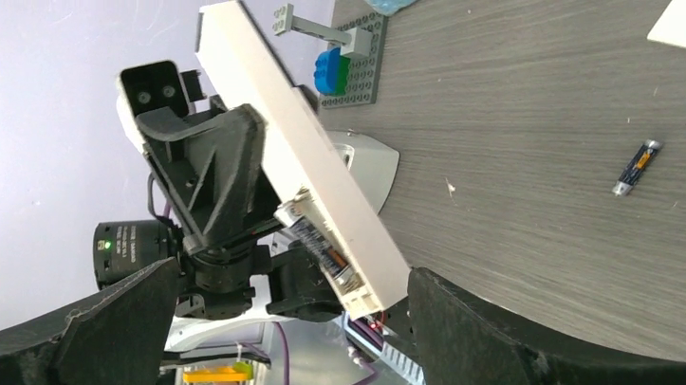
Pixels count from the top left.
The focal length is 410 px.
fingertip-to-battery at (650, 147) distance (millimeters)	291
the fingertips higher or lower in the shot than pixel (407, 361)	higher
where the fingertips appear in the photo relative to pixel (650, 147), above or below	below
